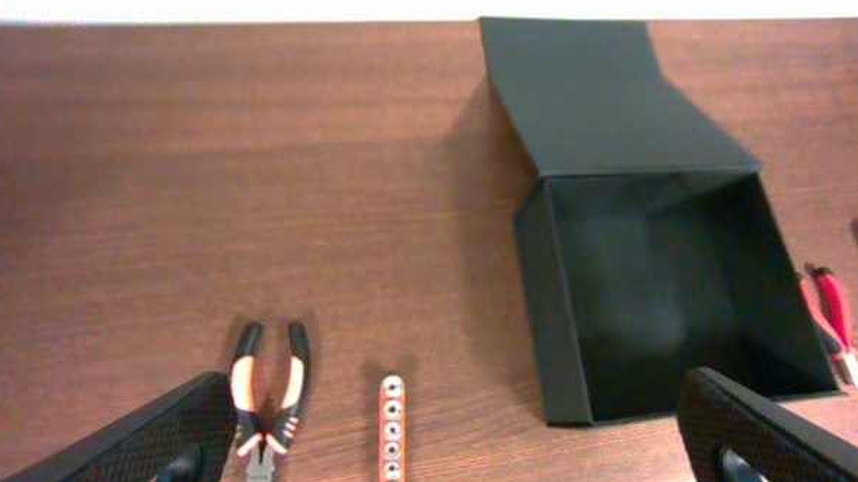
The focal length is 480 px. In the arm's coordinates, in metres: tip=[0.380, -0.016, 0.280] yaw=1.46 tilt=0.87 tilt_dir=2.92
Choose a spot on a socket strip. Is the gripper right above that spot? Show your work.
Socket strip: pixel (392, 415)
Spot straight below the gripper: (406, 421)
Error right in the picture ≈ -0.011 m
Error up in the picture ≈ 0.004 m
Picture right, in the arm's axes = (cos(yaw), sin(yaw)) = (cos(1.46), sin(1.46)) = (0.111, 0.994)
Picture up, in the arm's axes = (-sin(yaw), cos(yaw)) = (-0.994, 0.111)
Move = error right × picture right + error up × picture up = -0.011 × (0.111, 0.994) + 0.004 × (-0.994, 0.111) = (-0.005, -0.010) m
Target = tip + move = (0.380, -0.016) + (-0.005, -0.010) = (0.375, -0.026) m
Distance to move = √((-0.005)² + (-0.010)²) = 0.011 m
Lined up (within 0.02 m)? 0.011 < 0.02, so yes
